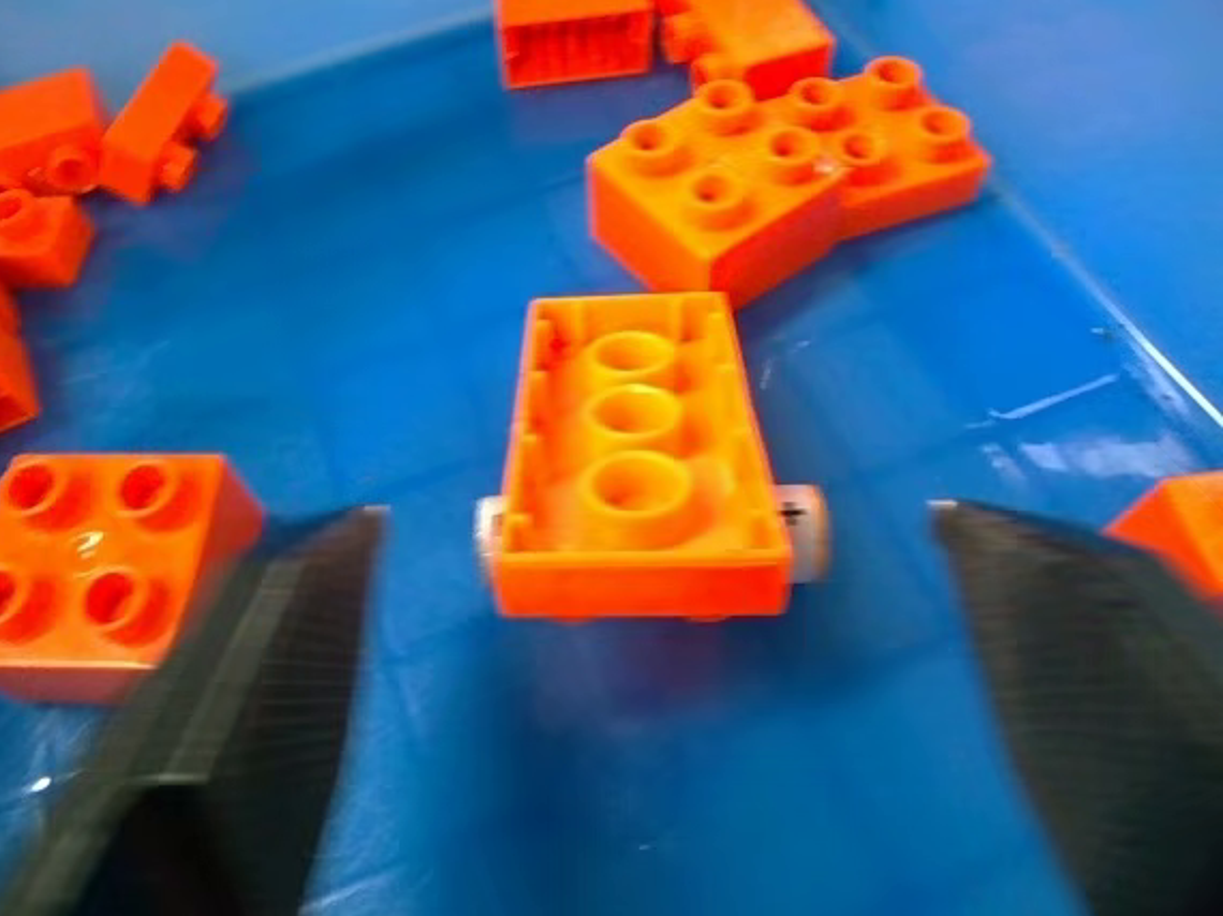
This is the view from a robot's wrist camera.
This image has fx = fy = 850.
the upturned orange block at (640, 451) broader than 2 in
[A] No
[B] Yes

A

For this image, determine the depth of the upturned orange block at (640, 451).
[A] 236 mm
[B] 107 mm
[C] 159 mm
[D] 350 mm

B

